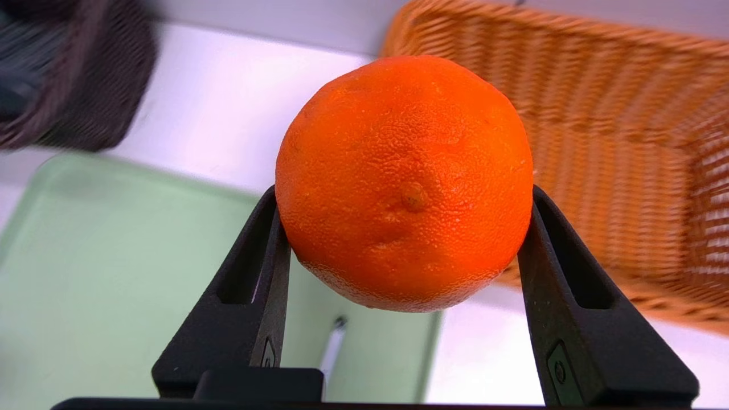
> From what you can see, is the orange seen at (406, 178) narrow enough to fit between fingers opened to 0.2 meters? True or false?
True
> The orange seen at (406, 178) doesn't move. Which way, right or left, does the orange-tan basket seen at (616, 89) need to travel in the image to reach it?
left
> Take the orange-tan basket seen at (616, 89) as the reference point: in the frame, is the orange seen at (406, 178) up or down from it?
down
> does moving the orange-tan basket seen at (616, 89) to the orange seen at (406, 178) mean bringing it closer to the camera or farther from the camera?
closer
